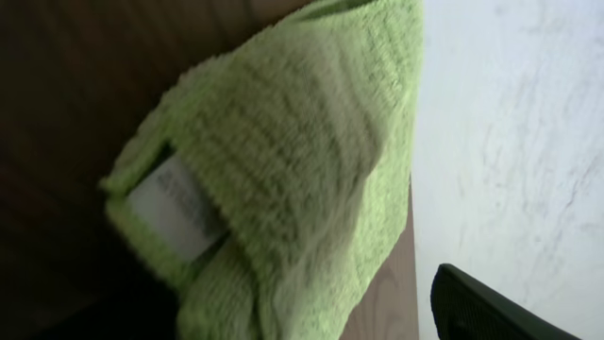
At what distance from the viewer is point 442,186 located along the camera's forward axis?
1.153 feet

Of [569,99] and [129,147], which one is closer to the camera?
[129,147]

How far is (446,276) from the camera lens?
0.283ft

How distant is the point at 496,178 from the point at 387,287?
16.1 cm

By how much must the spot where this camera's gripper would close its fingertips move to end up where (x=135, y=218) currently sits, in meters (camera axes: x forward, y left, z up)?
(-0.030, 0.035, 0.023)

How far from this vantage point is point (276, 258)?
0.073 meters

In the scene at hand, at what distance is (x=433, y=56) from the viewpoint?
0.256m

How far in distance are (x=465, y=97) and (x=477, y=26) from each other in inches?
2.42

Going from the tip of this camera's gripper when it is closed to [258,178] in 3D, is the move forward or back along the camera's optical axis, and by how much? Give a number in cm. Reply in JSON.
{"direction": "back", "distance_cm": 2.4}

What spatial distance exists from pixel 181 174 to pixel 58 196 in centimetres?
3.0

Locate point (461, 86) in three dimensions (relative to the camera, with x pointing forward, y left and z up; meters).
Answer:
(0.263, -0.135, 0.072)

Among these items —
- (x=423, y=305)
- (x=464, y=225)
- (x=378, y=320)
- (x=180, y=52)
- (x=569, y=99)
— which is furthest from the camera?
(x=423, y=305)

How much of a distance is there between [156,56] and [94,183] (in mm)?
36

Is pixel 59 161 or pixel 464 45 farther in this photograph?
pixel 464 45

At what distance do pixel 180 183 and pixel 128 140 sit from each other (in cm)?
2.4

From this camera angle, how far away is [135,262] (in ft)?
0.285

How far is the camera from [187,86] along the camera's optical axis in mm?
81

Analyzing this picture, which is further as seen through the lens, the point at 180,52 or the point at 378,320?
the point at 378,320

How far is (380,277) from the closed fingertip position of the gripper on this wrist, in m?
0.234

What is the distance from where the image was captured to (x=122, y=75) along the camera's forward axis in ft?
0.243

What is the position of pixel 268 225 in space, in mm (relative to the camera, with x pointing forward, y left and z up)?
(72, 9, -13)

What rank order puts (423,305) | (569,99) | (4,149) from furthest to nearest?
(423,305) > (569,99) > (4,149)

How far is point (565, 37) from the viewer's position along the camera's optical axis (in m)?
0.207

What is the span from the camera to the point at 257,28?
0.346ft

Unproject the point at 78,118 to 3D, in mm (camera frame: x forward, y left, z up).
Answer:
(69, 51, 12)

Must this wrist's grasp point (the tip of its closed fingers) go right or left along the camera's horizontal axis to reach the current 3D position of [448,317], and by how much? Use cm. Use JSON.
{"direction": "right", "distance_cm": 4.1}

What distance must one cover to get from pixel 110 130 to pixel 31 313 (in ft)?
0.148
